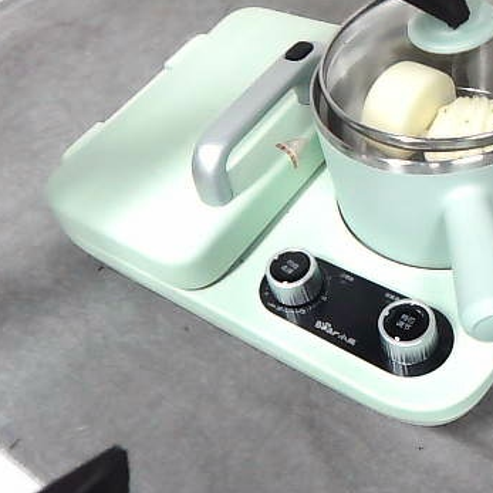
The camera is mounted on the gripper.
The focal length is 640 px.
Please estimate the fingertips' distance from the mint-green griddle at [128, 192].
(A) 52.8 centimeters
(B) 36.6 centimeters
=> (B)
